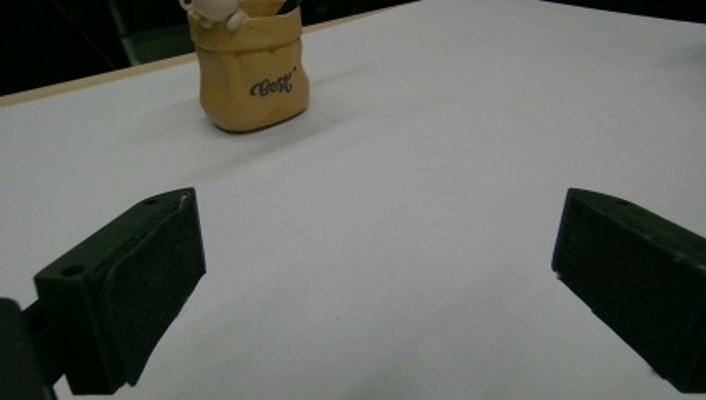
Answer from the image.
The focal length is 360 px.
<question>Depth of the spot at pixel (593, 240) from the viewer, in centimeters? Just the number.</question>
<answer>8.0</answer>
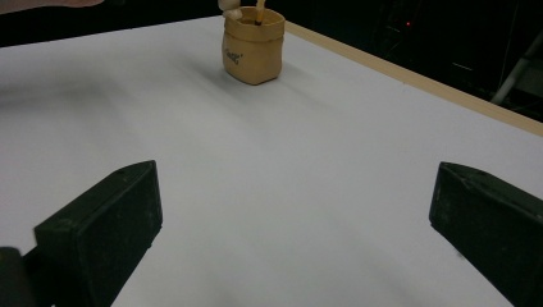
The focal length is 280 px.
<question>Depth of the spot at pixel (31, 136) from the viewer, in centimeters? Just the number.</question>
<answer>26.6</answer>
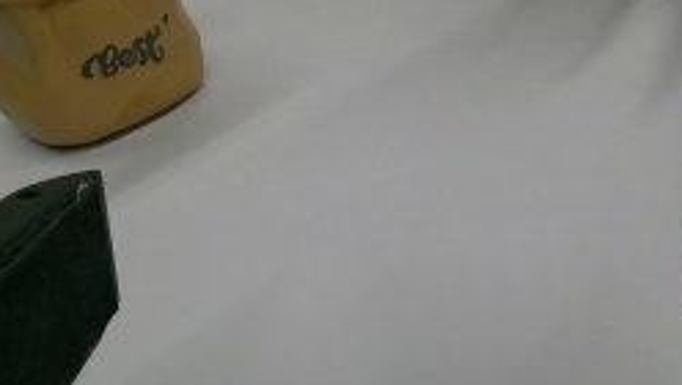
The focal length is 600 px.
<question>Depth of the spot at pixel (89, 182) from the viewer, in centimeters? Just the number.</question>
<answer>8.9</answer>
